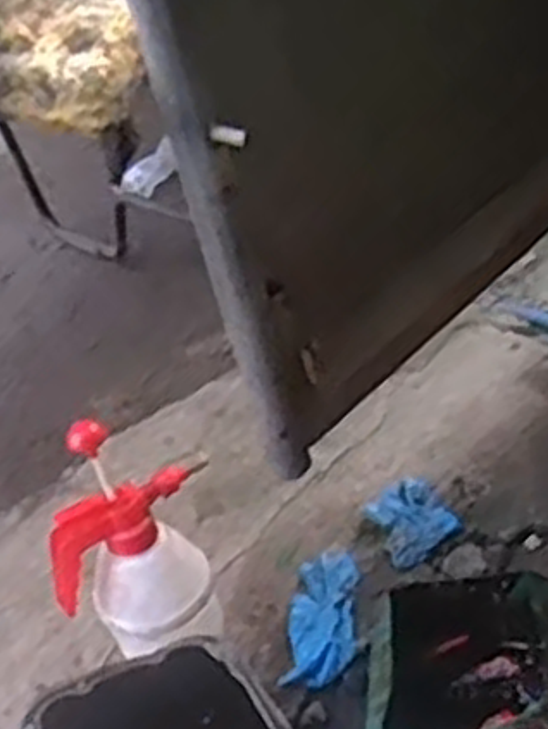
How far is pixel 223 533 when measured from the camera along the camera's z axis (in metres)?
1.317

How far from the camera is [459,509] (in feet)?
4.222

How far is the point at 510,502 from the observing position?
1.285 metres

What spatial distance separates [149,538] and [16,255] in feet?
2.941

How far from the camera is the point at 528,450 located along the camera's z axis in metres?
1.336

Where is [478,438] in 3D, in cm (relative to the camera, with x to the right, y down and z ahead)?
(25.1, 9.1, 136.3)

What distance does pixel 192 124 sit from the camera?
0.879m

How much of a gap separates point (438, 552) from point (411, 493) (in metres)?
0.078

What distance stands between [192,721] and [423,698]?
226 millimetres

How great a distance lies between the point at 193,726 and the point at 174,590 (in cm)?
13.1

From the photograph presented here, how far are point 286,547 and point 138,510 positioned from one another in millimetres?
289

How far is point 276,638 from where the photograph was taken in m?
1.173

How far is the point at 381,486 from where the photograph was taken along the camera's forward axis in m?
1.313

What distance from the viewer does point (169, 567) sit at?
1069 mm

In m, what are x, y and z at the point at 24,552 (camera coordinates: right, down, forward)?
(-0.287, 0.221, 1.328)

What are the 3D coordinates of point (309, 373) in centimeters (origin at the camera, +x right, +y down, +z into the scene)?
(3.4, 1.0, 105.1)

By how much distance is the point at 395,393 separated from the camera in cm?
147.5

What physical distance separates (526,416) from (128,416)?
0.518 m
